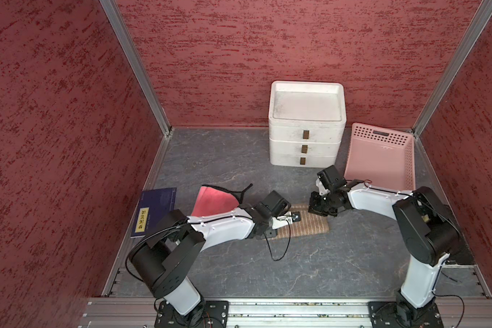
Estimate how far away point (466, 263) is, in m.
0.845
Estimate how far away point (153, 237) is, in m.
0.460
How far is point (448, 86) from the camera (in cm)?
105.5
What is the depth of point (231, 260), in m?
0.855
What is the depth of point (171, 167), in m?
1.093
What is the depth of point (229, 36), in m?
0.923
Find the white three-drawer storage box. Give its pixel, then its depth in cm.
(307, 120), 91.6 cm
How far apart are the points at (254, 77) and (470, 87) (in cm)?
79.2
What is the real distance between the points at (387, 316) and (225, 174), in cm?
72.4
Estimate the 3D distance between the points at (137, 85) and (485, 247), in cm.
137.6
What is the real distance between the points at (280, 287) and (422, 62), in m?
0.953
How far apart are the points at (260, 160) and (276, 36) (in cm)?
48.8
